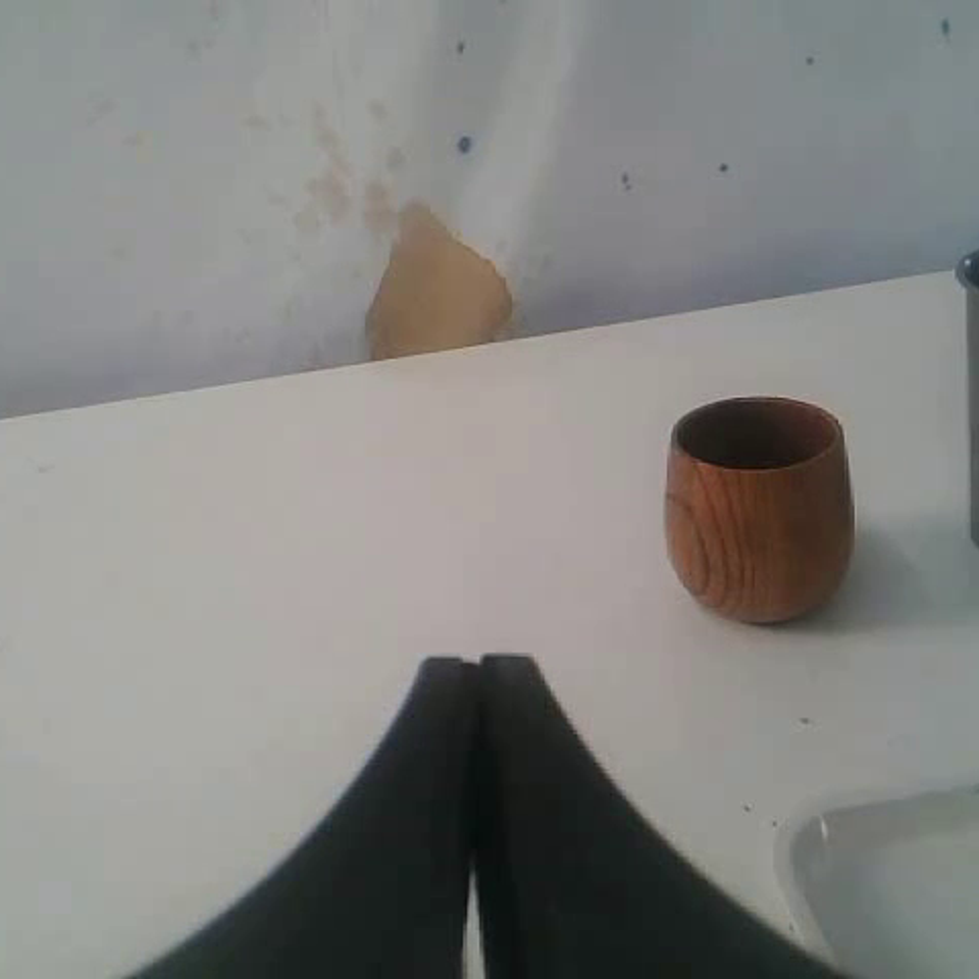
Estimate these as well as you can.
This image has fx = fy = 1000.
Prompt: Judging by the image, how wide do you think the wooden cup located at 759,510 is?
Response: ~7.2 cm

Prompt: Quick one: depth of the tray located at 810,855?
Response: ~31.2 cm

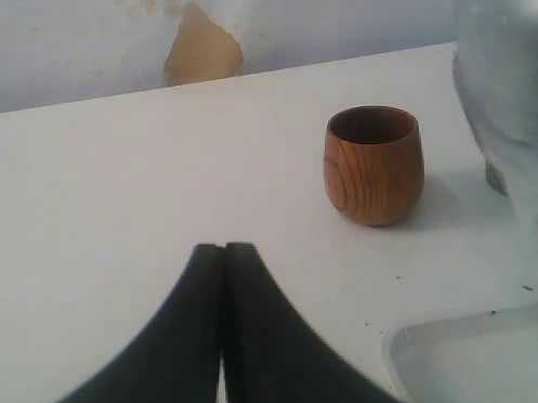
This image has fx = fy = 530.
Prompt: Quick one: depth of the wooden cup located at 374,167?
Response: ~37.8 cm

